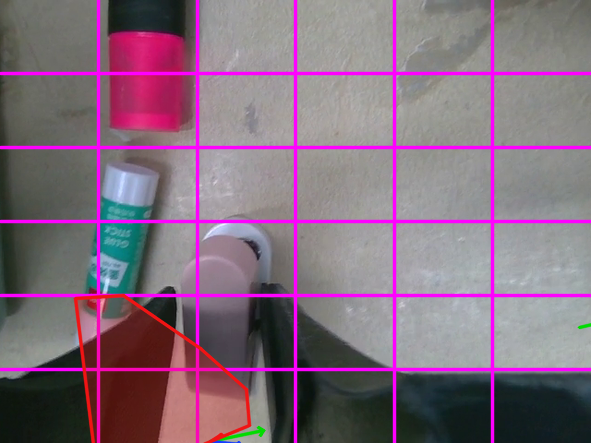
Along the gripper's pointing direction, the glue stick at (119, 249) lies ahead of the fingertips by one centimetre.
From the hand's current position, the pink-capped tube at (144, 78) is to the left.
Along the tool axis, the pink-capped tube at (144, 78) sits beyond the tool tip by five centimetres.
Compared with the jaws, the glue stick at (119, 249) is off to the left.
